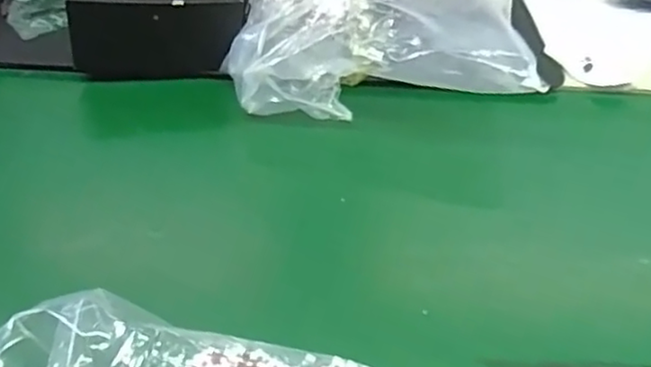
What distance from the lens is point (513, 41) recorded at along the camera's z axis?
663 millimetres

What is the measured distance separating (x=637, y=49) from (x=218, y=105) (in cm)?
48.1

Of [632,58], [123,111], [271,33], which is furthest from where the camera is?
[632,58]

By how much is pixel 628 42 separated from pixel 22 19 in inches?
28.62

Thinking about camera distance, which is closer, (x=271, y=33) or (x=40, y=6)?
(x=271, y=33)

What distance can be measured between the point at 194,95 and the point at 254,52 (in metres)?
0.117

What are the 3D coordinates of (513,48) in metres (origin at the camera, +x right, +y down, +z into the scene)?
(0.170, -0.128, 0.657)

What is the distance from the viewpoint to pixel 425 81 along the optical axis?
652mm

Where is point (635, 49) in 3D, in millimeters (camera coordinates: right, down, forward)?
(344, -154, 820)

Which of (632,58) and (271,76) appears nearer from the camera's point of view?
(271,76)

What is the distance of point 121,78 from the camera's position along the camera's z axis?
71.7 centimetres

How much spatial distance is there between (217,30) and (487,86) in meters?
0.276

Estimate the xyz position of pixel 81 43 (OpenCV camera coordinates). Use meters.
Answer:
(-0.258, -0.147, 0.668)

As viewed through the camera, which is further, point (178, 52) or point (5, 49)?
point (5, 49)

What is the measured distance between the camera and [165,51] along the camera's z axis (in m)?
0.700

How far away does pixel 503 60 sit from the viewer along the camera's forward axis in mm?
618

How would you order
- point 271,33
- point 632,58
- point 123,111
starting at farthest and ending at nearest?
point 632,58
point 123,111
point 271,33

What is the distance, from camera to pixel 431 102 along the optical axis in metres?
0.760

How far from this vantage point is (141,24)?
669 mm

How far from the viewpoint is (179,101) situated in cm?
72.0

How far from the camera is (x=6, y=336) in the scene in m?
0.333

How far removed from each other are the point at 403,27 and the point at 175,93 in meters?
0.253

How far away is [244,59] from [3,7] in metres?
0.389
